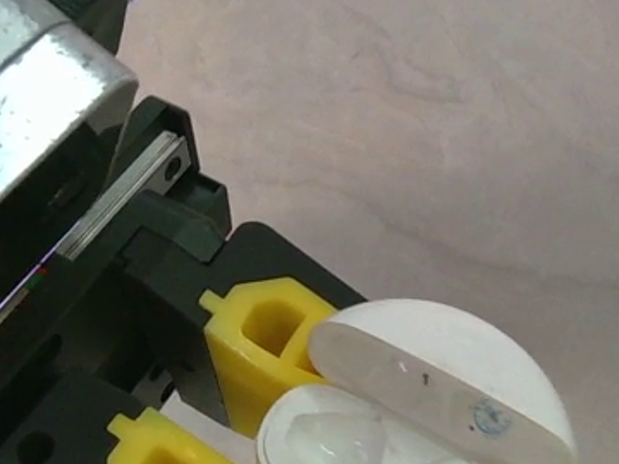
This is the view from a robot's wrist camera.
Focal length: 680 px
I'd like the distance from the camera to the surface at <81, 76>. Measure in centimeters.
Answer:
7.3 cm
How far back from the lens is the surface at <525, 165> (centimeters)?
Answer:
47.0 cm
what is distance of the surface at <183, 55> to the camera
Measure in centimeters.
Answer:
60.3 cm
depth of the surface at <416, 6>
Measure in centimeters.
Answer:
58.6 cm
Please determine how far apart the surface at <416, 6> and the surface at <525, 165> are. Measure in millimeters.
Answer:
196 mm
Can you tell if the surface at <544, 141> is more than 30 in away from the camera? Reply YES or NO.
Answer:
NO
